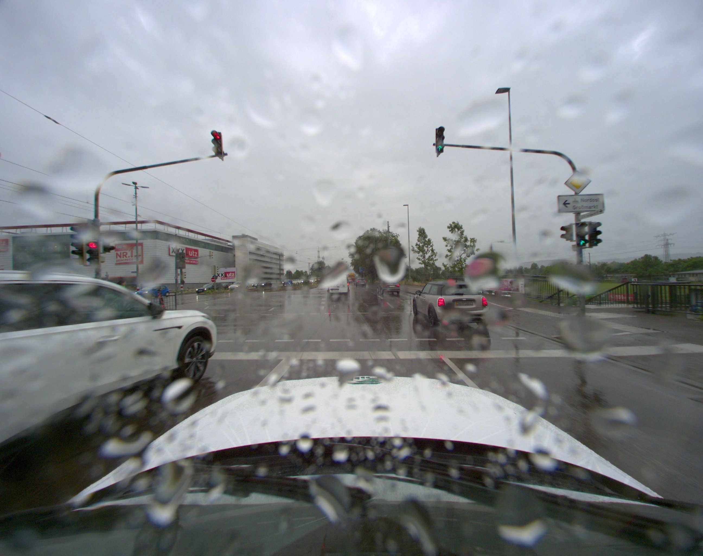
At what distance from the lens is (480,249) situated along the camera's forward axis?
25.2 metres

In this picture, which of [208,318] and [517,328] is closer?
[208,318]

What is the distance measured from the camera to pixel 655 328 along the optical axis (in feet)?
22.1

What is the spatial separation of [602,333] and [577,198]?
4816mm

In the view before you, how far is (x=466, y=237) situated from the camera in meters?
24.9

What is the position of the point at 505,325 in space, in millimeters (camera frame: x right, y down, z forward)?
(4642, 1505, 8209)

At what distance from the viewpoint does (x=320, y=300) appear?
1961 centimetres

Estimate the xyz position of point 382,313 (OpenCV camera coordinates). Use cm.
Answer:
(112, 157, 1118)

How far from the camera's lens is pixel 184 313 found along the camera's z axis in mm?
3904

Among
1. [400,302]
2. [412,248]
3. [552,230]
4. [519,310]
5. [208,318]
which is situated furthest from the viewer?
[412,248]

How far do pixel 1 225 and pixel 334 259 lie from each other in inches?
599

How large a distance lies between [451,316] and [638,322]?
5545 millimetres

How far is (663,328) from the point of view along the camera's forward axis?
665 cm

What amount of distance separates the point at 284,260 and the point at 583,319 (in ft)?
103

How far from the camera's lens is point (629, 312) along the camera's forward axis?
30.2 ft

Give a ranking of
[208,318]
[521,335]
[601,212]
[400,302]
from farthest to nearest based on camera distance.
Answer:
[400,302], [601,212], [521,335], [208,318]

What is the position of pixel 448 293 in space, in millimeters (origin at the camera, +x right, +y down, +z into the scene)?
(2646, 476, 7534)

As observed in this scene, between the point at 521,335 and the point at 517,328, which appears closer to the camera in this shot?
the point at 521,335

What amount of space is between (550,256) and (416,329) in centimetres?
596

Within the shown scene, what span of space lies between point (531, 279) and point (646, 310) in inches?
193

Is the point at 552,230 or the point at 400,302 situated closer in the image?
the point at 552,230

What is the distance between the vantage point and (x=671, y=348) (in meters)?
5.18

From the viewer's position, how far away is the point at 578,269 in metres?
9.03
